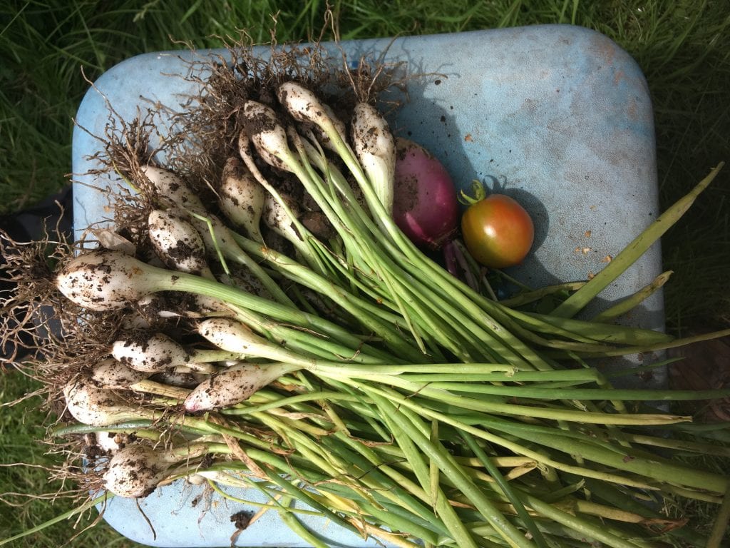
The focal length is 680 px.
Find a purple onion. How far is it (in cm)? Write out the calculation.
Pixel: (423, 196)
Edges: (407, 140), (438, 247)
Size in pixels = √((438 - 407)² + (247 - 140)²) = 111 px
Real size ≈ 7.3 cm
Distance = focal length × real size / size in pixels = 680 × 7.3 / 111 = 44.7 cm
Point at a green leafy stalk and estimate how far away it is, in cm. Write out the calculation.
Pixel: (633, 250)
Edges: (558, 315), (723, 163)
Size in pixels = √((723 - 558)² + (315 - 163)²) = 224 px
Real size ≈ 13.1 cm
Distance = focal length × real size / size in pixels = 680 × 13.1 / 224 = 39.8 cm
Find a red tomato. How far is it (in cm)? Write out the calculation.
Pixel: (497, 231)
Edges: (472, 204), (522, 259)
Size in pixels = √((522 - 472)² + (259 - 204)²) = 74 px
Real size ≈ 4.7 cm
Distance = focal length × real size / size in pixels = 680 × 4.7 / 74 = 43.2 cm
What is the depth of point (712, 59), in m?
0.549
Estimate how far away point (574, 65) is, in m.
0.455
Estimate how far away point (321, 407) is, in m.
0.412
